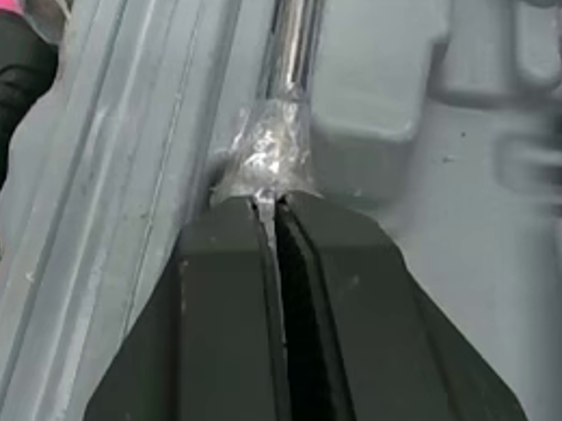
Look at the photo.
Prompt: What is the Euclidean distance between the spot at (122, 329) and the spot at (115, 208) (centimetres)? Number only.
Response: 1.6

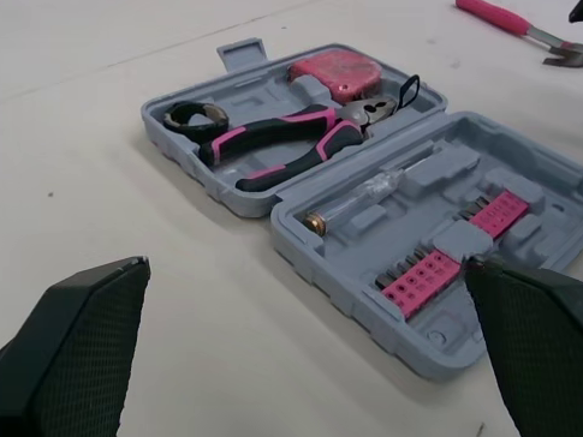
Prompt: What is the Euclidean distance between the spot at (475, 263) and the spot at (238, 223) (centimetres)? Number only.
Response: 16.8

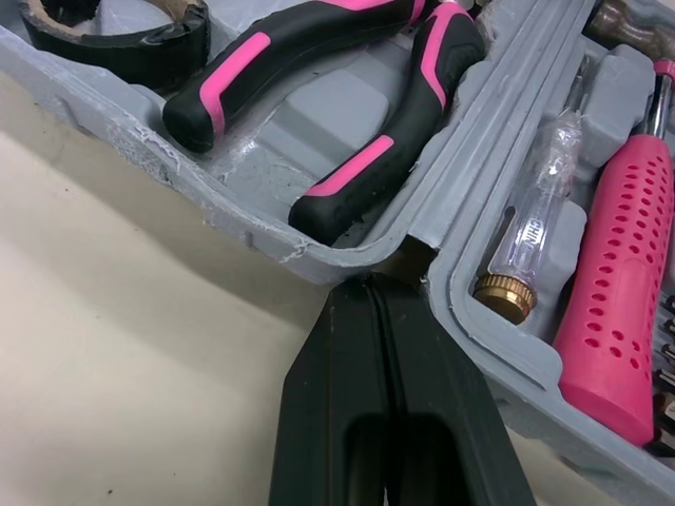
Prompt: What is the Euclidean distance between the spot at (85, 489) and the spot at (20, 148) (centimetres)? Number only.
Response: 7.3

